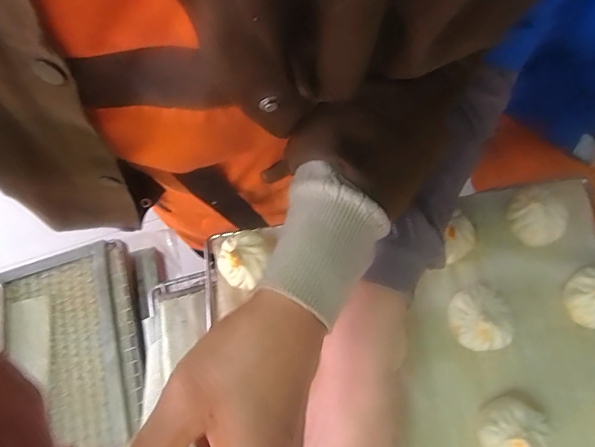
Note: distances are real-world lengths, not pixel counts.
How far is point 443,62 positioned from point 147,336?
1.266 ft

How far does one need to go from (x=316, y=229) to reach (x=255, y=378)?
75 mm

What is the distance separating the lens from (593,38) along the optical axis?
0.413 metres

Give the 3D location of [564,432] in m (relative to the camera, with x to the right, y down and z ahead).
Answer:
(0.221, 0.173, 0.341)

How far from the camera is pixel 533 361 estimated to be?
36.3cm

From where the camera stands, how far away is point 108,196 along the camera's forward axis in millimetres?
346

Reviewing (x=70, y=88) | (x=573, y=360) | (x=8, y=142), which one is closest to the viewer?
(x=70, y=88)

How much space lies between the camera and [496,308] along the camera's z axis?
35.6 cm

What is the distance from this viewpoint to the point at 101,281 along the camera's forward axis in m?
0.492

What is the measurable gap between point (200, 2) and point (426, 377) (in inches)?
13.37

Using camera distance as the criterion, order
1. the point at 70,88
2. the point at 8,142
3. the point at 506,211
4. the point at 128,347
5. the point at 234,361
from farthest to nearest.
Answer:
the point at 128,347
the point at 506,211
the point at 8,142
the point at 70,88
the point at 234,361

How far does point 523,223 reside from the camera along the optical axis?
1.257ft

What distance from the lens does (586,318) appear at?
351 millimetres

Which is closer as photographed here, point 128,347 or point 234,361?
point 234,361

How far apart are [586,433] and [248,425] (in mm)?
312

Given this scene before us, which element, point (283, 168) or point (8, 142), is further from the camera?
point (283, 168)

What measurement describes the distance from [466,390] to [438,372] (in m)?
0.027

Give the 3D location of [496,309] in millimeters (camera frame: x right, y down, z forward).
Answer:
(168, 73, 355)

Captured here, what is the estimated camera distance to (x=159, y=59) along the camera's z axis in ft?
0.759

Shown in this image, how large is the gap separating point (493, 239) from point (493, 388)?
136 millimetres

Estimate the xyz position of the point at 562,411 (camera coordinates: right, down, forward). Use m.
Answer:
(0.221, 0.157, 0.345)

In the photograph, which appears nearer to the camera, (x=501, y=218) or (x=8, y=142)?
(x=8, y=142)

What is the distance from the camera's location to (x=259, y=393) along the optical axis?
0.188 m
